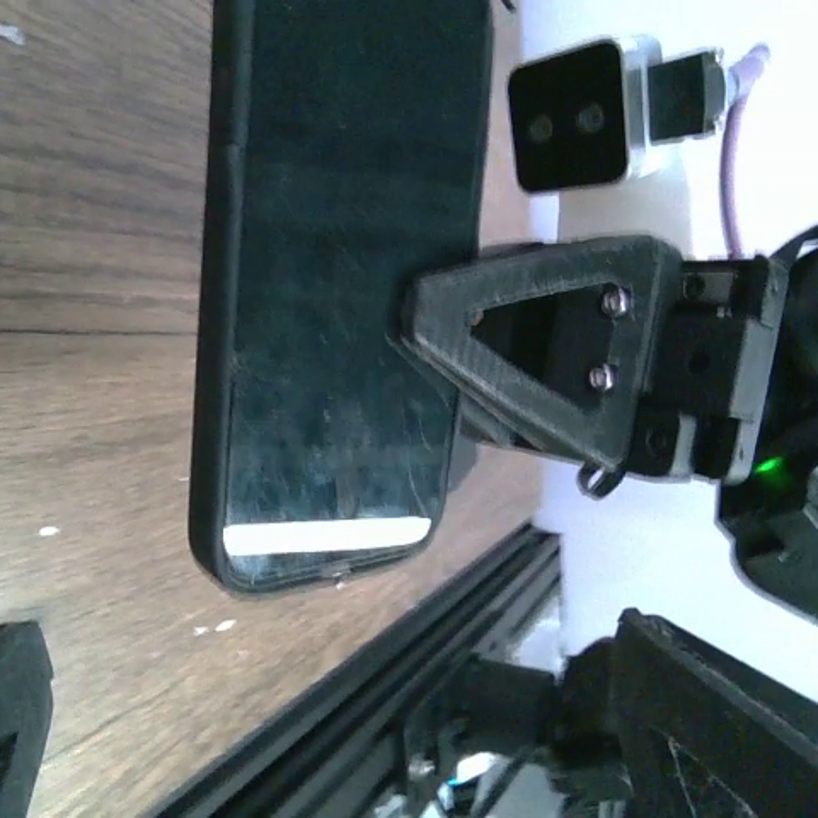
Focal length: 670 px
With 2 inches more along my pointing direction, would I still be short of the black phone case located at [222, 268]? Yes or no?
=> Yes
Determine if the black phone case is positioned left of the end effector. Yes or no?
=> Yes
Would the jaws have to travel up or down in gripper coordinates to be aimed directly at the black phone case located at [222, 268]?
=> Up
